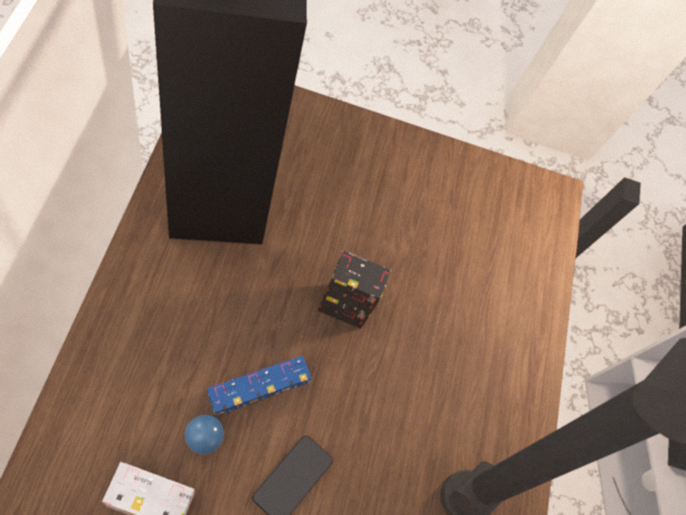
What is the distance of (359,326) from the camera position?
138.8cm

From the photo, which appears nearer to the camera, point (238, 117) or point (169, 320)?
point (238, 117)

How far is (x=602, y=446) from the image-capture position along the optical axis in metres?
0.800

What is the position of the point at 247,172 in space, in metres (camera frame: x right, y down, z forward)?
(-0.161, -0.144, 1.180)

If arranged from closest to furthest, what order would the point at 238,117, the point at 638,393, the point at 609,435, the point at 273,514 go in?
1. the point at 638,393
2. the point at 609,435
3. the point at 238,117
4. the point at 273,514

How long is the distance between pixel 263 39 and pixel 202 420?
0.655 m

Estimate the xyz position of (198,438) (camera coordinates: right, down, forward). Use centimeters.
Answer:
(-24.5, 30.6, 118.9)

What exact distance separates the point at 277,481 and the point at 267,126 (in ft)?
2.027

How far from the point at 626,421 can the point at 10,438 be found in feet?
4.943

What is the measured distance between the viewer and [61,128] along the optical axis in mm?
1420

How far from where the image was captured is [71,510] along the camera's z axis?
3.817 feet

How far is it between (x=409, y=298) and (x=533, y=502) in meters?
0.455

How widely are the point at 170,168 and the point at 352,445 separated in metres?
0.597

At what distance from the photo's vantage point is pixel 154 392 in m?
1.269

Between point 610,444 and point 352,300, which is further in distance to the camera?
point 352,300

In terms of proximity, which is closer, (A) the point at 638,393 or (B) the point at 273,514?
(A) the point at 638,393

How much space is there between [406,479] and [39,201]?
91.1 centimetres

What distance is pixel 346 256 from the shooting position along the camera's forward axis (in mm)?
1271

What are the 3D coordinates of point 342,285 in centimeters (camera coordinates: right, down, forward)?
(-0.1, 5.0, 125.6)

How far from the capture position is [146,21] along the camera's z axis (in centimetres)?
266.2

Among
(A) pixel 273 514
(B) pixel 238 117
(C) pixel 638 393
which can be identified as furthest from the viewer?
(A) pixel 273 514

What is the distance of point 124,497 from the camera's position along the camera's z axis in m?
1.119

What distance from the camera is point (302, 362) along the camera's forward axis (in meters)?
1.308
